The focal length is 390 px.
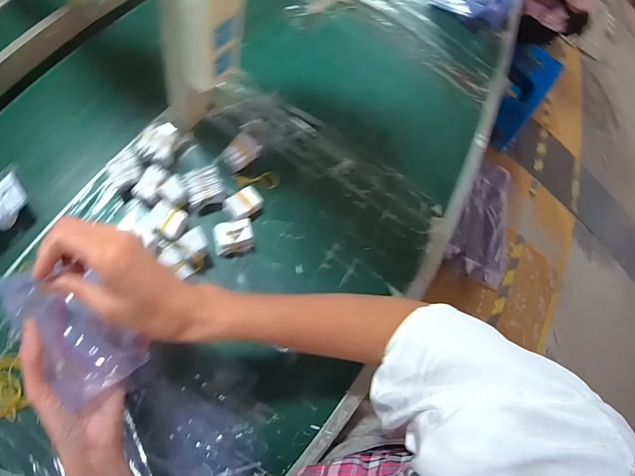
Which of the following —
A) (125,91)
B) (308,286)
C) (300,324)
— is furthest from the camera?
(125,91)

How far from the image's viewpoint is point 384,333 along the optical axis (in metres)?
0.342

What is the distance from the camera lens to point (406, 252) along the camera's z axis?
1.622ft

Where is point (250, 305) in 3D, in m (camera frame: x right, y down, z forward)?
(-0.051, 0.054, 0.297)

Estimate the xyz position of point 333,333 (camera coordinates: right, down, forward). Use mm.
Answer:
(15, 80, 318)

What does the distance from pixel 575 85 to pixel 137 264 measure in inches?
101.85

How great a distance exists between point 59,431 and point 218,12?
362 mm

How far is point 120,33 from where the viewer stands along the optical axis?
51.1 cm

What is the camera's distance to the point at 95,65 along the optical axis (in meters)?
0.481

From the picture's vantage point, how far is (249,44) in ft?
1.817

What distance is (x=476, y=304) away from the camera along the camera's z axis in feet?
4.382

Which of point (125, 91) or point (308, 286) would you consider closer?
point (308, 286)

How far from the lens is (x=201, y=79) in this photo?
0.362 meters

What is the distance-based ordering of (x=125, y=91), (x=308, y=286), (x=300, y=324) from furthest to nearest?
1. (x=125, y=91)
2. (x=308, y=286)
3. (x=300, y=324)

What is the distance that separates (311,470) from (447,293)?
1114mm

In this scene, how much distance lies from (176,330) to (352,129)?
386 mm

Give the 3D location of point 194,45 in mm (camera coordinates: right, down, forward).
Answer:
(-111, -182, 318)

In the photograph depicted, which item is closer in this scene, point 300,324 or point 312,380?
point 300,324

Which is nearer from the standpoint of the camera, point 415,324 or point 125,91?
point 415,324

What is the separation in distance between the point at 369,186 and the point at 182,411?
360 mm

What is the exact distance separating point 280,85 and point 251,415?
44.5cm

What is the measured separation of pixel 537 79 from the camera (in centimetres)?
127.6

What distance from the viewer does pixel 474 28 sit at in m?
0.755
